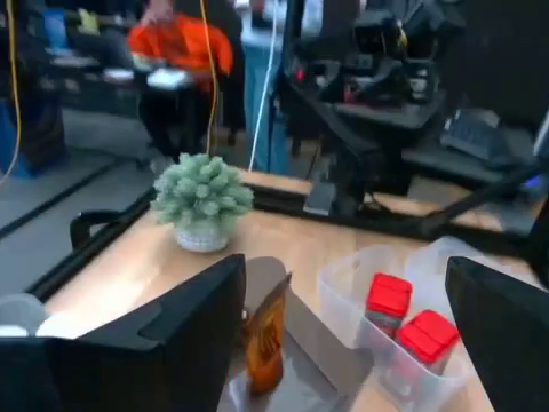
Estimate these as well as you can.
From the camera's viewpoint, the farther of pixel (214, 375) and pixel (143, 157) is pixel (143, 157).
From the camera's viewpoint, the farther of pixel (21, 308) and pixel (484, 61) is pixel (484, 61).
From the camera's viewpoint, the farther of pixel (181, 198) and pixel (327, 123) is pixel (327, 123).
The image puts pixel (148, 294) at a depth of 0.513 m.
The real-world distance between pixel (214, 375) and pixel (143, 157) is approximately 3.178 m.
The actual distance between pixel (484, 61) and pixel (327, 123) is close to 1.650 m.
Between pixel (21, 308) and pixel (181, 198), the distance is 0.232 m.
